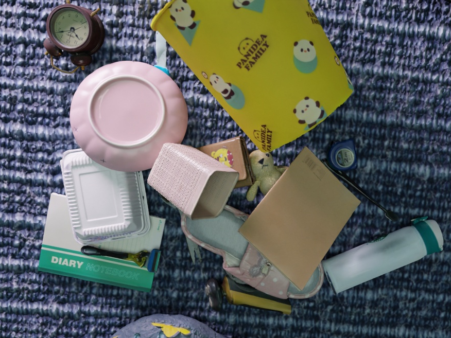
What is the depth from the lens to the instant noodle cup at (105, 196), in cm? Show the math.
Opposite edges: (81, 149), (95, 242)
Physical size across the view ≈ 16.4 cm
Size in the image = √((95 − 81)² + (242 − 149)²) = 94 px
Focal length ≈ 470 px
Distance from the camera = focal length × physical size / size in the image = 470 × 16.4 / 94 = 82.0 cm
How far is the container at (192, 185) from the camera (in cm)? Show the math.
Opposite edges: (154, 162), (227, 201)
Physical size across the view ≈ 13.5 cm
Size in the image = √((227 − 154)² + (201 − 162)²) = 83 px
Distance from the camera = focal length × physical size / size in the image = 470 × 13.5 / 83 = 76.4 cm
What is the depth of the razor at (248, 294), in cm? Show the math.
Opposite edges: (206, 295), (289, 300)
Physical size across the view ≈ 15.5 cm
Size in the image = √((289 − 206)² + (300 − 295)²) = 83 px
Distance from the camera = focal length × physical size / size in the image = 470 × 15.5 / 83 = 87.8 cm
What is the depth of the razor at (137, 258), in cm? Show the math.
Opposite edges: (81, 252), (159, 256)
Physical size across the view ≈ 14.1 cm
Size in the image = √((159 − 81)² + (256 − 252)²) = 78 px
Distance from the camera = focal length × physical size / size in the image = 470 × 14.1 / 78 = 85.0 cm
